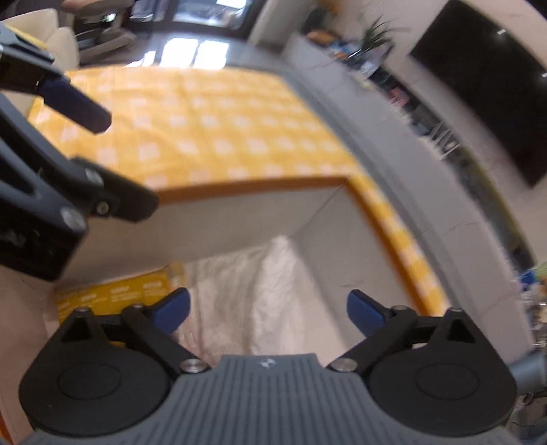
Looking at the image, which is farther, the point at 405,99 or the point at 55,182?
the point at 405,99

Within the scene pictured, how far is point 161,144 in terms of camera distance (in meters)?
0.31

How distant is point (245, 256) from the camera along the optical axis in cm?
26.4

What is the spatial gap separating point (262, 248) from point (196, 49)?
2.01m

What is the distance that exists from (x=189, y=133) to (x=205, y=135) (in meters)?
0.02

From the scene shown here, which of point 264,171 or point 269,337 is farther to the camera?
point 264,171

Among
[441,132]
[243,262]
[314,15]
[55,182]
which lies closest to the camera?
[55,182]

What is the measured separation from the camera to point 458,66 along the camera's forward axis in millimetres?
1011

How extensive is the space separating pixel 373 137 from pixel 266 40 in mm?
1591

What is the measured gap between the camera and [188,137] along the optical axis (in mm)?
338

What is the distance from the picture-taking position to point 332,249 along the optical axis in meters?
0.26

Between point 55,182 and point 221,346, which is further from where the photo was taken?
point 221,346

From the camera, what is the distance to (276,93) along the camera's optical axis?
0.53m

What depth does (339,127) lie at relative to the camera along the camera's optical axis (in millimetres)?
1538

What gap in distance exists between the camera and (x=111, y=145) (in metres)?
0.27

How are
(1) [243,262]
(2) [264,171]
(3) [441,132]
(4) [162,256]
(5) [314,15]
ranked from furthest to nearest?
(5) [314,15]
(3) [441,132]
(2) [264,171]
(1) [243,262]
(4) [162,256]

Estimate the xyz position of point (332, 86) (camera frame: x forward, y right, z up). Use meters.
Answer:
(1.720, 0.484, 1.132)

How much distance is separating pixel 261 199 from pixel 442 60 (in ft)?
5.84

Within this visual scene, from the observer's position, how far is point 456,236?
1209mm

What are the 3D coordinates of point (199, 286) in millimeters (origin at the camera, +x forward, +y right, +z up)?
(231, -66, -51)

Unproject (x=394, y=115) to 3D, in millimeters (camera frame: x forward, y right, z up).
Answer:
(1388, 798, 749)

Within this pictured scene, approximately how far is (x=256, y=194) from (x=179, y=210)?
0.06 meters

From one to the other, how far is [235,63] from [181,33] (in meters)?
0.86
